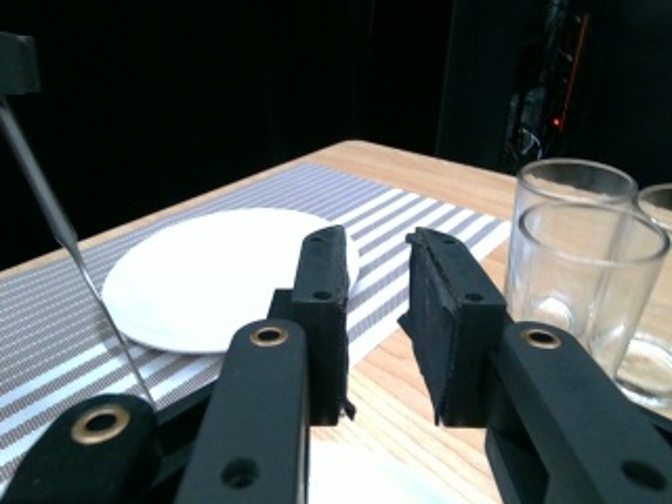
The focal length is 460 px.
Where along the depth axis is pixel (259, 406), counting from the camera, in inches? 2.2 inches
What distance separates pixel (614, 194) from the camera, in inches? 10.1 inches
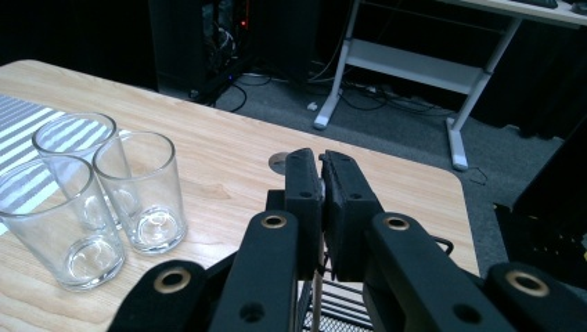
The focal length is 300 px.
Where along the depth axis is pixel (147, 205), counting from the camera, in inches? 10.0 inches
What distance separates pixel (404, 134) from the camera, in inches? 66.3 inches
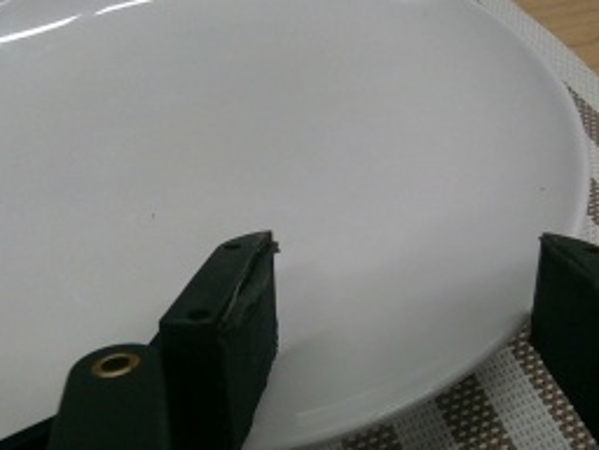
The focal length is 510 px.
Where along the depth axis is pixel (398, 108), counting from the camera, in inches? 6.6 inches
What distance separates pixel (202, 336) from the camera, in inches? 2.7 inches
